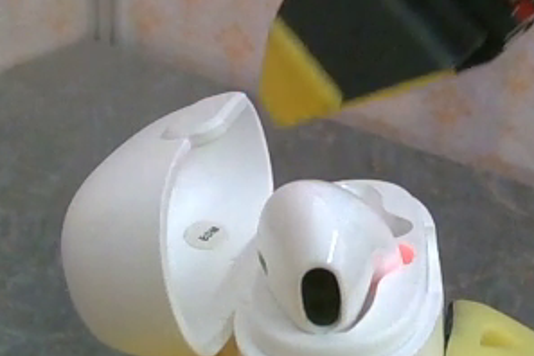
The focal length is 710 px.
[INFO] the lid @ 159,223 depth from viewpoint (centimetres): 6
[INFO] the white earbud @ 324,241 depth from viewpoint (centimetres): 6
